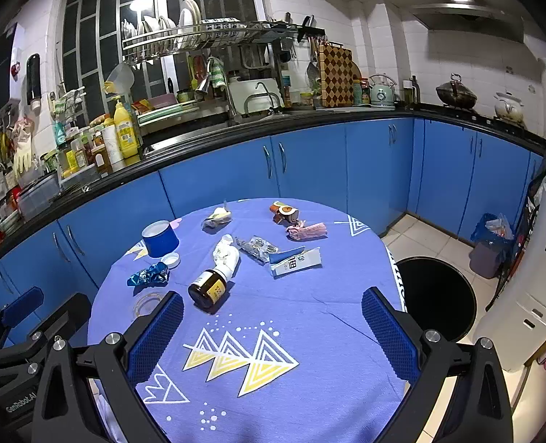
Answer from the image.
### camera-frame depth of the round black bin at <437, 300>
About 397 millimeters

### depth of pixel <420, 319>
About 455 millimeters

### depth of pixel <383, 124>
About 956 millimeters

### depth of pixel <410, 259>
About 404 millimeters

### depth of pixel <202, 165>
About 626 millimeters

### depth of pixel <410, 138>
About 1151 millimeters

